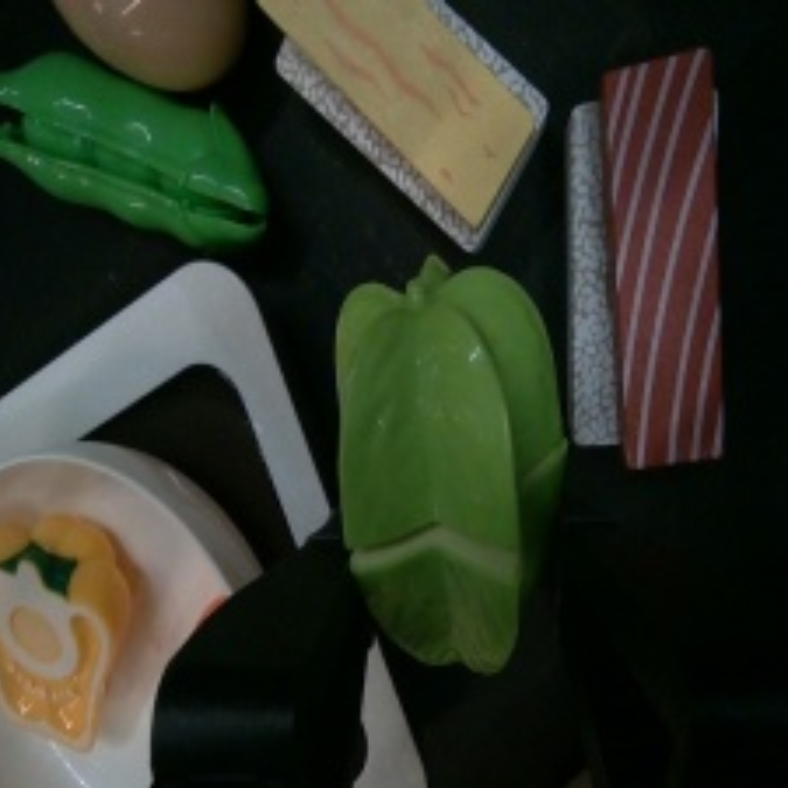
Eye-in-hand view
Test: the striped bacon strip seen at 660,113 width greater than 0.04m?
A: No
B: Yes
A: No
Let me check the distance from the striped bacon strip seen at 660,113 to the green pea pod seen at 85,131.
A: 0.077m
B: 0.160m
C: 0.231m
D: 0.111m
B: 0.160m
Looking at this photo, what's the depth of the yellow cheese slice seen at 401,64?
A: 0.036m
B: 0.139m
C: 0.071m
B: 0.139m
Which has more distance from the camera: the green pea pod seen at 85,131 or the striped bacon strip seen at 660,113?
A: the green pea pod
B: the striped bacon strip
A: the green pea pod
